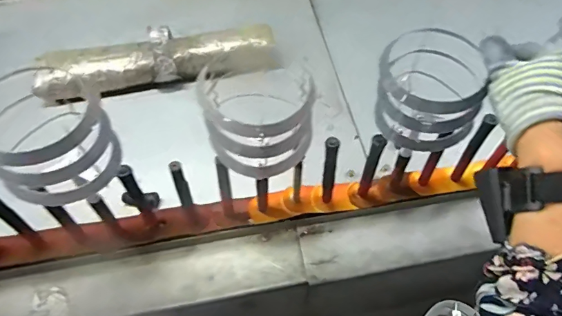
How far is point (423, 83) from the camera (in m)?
0.419
